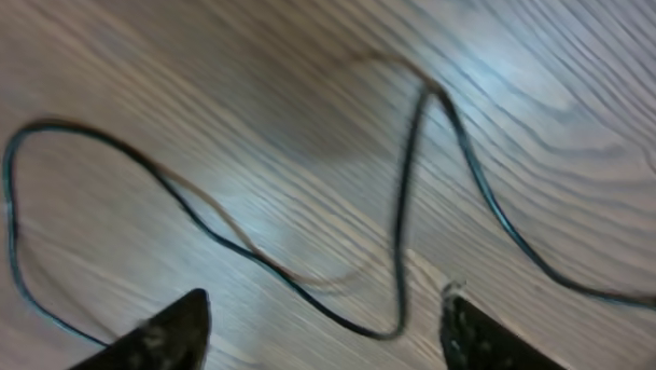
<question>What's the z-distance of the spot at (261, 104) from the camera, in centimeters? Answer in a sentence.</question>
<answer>Looking through the camera, the spot at (261, 104) is about 19.7 cm away.</answer>
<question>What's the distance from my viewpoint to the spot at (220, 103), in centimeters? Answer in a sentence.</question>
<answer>From the viewpoint of this photo, the spot at (220, 103) is 19.9 cm away.</answer>
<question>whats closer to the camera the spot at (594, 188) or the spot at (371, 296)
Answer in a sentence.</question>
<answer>Of the spot at (594, 188) and the spot at (371, 296), the camera is closer to the spot at (594, 188).</answer>
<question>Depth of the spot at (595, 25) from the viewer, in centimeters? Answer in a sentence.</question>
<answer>The camera is separated from the spot at (595, 25) by 16.3 cm.</answer>
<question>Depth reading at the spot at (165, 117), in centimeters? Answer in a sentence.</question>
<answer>The spot at (165, 117) has a depth from the camera of 20.6 cm.</answer>
